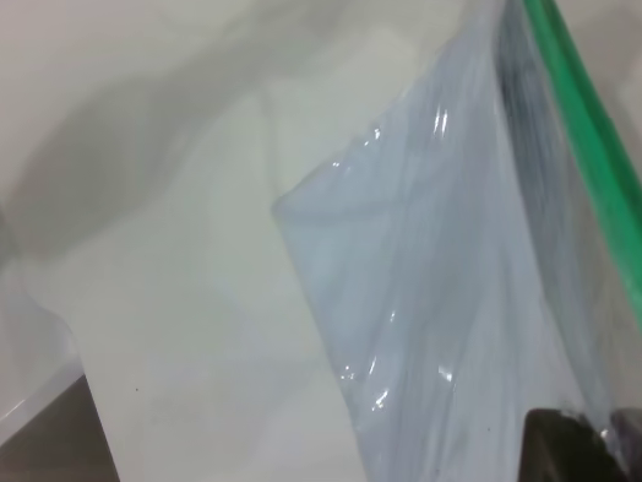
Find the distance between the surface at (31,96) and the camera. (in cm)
about 61 cm
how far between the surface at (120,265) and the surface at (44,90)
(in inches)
about 8 in
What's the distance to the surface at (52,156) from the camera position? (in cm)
about 57 cm
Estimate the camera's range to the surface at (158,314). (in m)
about 0.46 m
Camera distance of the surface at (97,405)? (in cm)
about 46 cm
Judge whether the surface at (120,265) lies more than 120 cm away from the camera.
no
